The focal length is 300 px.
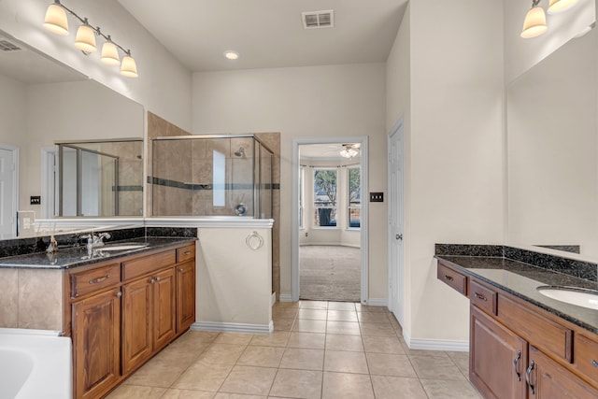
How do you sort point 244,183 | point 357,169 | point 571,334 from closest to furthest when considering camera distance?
point 571,334
point 244,183
point 357,169

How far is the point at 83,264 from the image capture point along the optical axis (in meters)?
1.72

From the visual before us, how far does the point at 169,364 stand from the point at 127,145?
1.98m

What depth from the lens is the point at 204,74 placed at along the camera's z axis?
4168mm

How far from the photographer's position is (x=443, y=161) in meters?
2.58

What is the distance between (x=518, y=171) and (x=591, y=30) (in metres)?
0.98

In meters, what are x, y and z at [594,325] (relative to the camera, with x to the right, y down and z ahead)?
(1.00, 0.43, 1.02)

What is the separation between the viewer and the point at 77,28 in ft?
7.63

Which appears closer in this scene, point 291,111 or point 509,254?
point 509,254

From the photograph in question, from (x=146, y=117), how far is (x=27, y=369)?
8.07 feet

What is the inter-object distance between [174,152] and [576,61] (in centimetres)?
352

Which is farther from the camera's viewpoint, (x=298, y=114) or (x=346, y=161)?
(x=346, y=161)

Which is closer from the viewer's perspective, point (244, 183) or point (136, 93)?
point (136, 93)

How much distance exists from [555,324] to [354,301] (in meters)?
2.88

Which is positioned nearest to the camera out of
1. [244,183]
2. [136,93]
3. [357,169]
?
[136,93]

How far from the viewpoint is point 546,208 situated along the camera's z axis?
2.04 metres

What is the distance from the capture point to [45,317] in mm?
1612

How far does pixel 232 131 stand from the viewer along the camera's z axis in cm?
412

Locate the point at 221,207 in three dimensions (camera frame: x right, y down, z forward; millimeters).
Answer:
(-921, 100, 3602)

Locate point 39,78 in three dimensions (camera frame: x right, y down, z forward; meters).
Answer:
(-1.75, -0.81, 2.04)

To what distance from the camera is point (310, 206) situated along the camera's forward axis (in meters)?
9.12

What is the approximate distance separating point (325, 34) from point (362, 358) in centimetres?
318

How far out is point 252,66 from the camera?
399 cm
